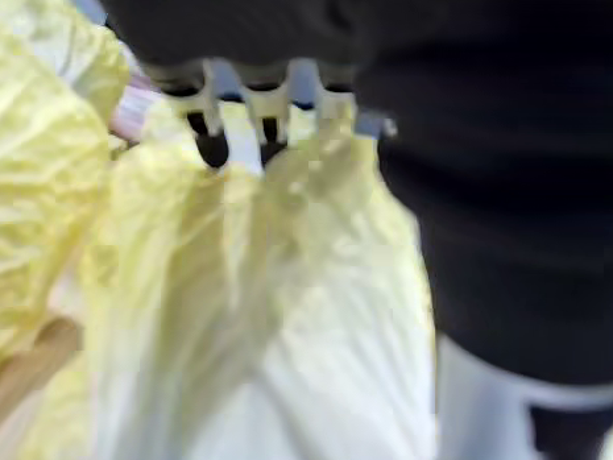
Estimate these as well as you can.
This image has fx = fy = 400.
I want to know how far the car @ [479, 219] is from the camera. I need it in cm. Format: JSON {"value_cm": null}
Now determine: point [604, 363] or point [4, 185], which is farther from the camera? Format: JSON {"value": "point [4, 185]"}
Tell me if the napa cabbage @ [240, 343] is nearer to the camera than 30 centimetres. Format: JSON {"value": true}
